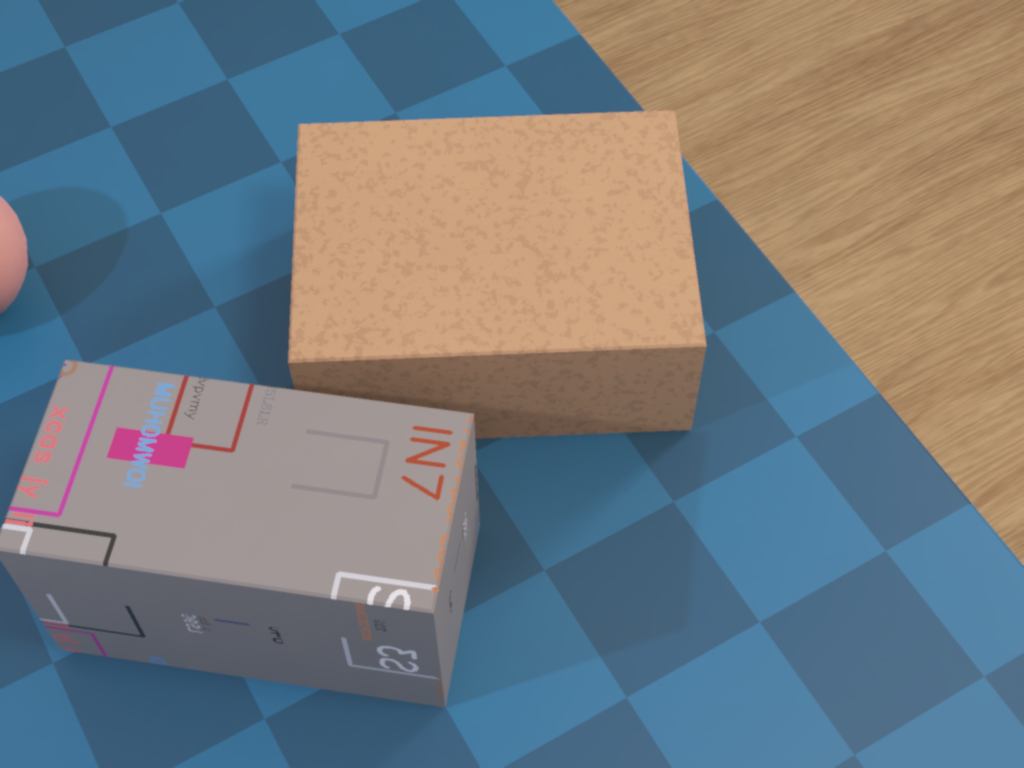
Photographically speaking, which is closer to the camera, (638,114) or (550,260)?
(550,260)

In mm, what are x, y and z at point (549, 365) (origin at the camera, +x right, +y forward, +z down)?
(12, 490, -6)

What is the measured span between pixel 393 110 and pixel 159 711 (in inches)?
10.17

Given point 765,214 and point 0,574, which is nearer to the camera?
point 0,574

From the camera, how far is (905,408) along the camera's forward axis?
1528 millimetres

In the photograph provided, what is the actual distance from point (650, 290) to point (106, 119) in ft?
0.813

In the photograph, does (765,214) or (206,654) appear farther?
(765,214)

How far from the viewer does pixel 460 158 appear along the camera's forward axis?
52.6 cm

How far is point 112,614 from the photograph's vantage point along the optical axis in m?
0.453

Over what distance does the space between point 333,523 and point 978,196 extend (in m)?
1.387

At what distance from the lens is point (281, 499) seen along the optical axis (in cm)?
43.3

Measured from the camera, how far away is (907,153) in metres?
1.706

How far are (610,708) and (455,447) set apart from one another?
0.102 m

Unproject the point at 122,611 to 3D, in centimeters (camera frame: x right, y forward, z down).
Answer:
(-11.5, 45.0, 6.7)

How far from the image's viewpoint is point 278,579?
1.376 ft

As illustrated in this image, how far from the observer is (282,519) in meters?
0.429

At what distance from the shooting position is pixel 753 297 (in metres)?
0.560
